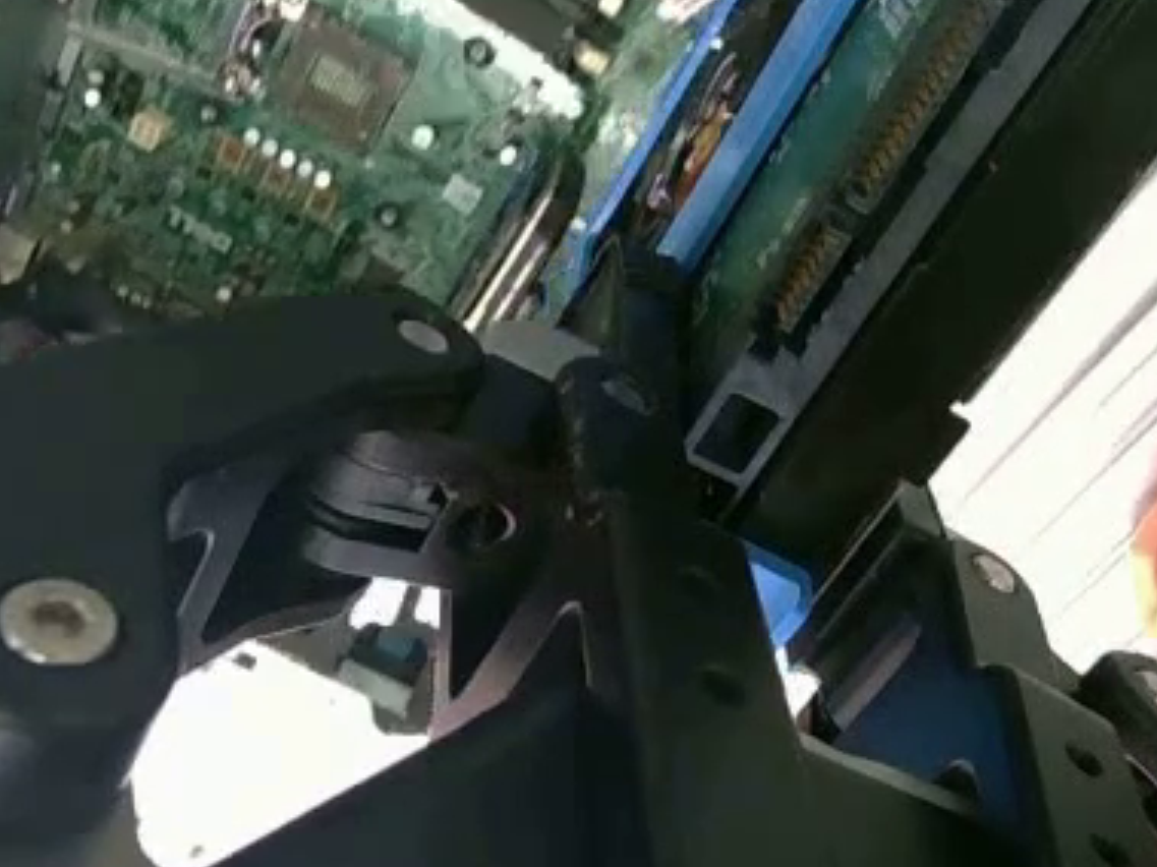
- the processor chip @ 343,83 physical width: 40 millimeters.
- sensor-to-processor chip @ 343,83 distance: 439 millimeters.
